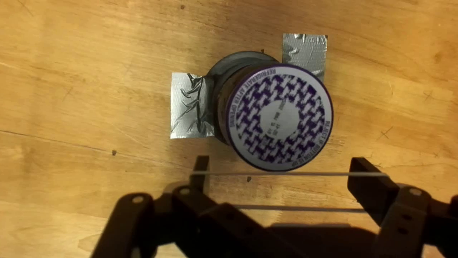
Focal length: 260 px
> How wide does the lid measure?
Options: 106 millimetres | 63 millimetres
63 millimetres
